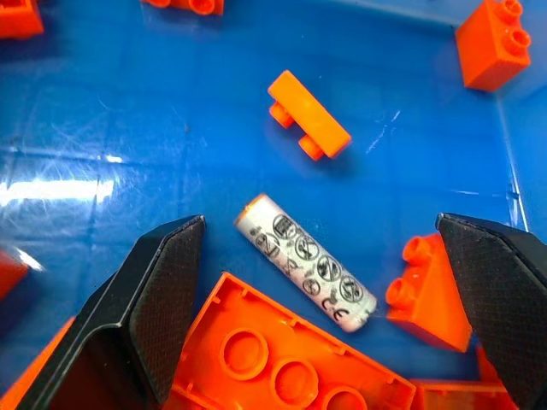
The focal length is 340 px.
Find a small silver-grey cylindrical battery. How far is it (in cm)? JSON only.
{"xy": [304, 272], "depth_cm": 10.1}
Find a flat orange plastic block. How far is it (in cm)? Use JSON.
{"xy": [282, 358], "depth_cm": 9.4}
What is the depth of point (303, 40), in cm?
13.8
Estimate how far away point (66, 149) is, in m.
0.105
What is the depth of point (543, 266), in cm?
6.6
